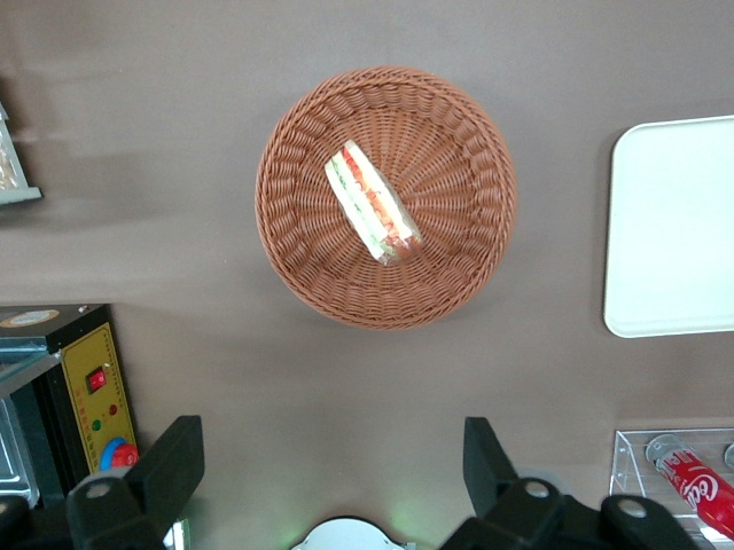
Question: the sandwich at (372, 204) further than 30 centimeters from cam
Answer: yes

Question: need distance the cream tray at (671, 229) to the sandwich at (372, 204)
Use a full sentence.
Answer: As the crow flies, the cream tray at (671, 229) to the sandwich at (372, 204) is 38.1 centimeters.

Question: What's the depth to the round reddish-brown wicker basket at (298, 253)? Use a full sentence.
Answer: The round reddish-brown wicker basket at (298, 253) sits 55.3 centimeters from the camera.

